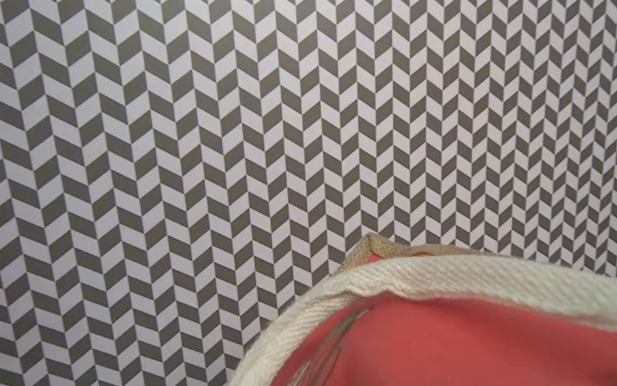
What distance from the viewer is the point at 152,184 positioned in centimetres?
48.1

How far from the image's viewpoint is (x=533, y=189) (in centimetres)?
61.6

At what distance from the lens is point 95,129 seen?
1.495 ft

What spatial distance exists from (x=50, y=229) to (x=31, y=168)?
64mm

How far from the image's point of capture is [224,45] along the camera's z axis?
470 millimetres

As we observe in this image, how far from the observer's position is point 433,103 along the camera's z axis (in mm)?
547

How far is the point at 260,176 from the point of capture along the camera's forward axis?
20.12 inches

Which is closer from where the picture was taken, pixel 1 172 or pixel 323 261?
pixel 1 172

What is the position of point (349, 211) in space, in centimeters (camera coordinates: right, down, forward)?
(5.7, 2.4, 54.9)

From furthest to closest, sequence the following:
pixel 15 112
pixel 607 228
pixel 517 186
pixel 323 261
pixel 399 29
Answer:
pixel 607 228, pixel 517 186, pixel 323 261, pixel 399 29, pixel 15 112

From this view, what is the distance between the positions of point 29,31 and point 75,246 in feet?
0.709

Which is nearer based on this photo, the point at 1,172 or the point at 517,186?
the point at 1,172

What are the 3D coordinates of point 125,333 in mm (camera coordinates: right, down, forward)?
(-217, 158, 506)

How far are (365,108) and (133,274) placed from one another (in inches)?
13.37

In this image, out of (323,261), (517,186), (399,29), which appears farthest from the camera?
(517,186)

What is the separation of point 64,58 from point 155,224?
19.0cm

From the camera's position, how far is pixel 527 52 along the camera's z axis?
561mm

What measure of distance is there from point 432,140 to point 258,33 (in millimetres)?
263

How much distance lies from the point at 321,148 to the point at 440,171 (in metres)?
0.175

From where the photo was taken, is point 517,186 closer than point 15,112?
No

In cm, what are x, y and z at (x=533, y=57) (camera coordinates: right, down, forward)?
(31.7, -17.8, 56.5)

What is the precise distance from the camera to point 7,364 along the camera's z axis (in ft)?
1.573

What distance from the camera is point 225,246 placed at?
517 millimetres
